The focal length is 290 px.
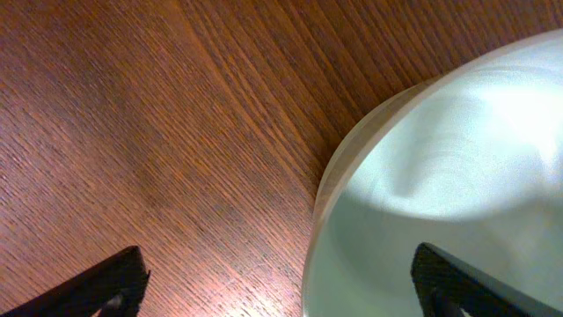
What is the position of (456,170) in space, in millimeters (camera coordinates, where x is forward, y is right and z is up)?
(111, 68, -4)

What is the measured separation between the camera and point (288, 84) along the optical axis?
99 mm

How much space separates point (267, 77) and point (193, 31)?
0.03 m

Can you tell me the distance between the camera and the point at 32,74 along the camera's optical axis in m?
0.09

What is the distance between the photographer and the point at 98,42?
9.2cm

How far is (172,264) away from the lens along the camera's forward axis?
0.380 ft

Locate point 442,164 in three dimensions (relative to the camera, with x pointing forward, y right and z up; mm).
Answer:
(109, 62, -2)

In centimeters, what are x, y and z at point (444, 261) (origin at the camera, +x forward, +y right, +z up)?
(7.9, 4.5, -2.8)

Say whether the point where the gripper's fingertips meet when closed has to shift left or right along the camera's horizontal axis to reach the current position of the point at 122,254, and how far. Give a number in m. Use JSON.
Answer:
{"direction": "left", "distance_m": 0.047}

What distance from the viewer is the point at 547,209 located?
0.378 feet

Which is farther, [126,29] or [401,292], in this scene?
[401,292]

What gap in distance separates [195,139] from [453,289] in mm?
91

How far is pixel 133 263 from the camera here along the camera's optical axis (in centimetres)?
8.9

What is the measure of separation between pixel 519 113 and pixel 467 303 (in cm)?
7.5

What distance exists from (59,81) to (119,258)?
0.204 ft

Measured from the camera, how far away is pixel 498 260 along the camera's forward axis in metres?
0.12

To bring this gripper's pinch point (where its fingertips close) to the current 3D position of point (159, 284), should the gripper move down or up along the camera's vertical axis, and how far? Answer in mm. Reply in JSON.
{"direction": "down", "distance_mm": 19}

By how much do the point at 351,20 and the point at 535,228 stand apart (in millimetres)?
114

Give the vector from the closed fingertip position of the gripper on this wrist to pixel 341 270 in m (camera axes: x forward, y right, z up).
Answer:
(0.017, 0.024, -0.010)

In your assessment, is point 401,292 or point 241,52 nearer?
point 241,52

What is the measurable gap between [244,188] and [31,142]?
0.08 m

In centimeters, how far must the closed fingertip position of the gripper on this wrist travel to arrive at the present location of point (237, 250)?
2.7

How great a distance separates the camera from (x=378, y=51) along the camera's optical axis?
9.8cm

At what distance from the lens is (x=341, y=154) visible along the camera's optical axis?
0.344 feet
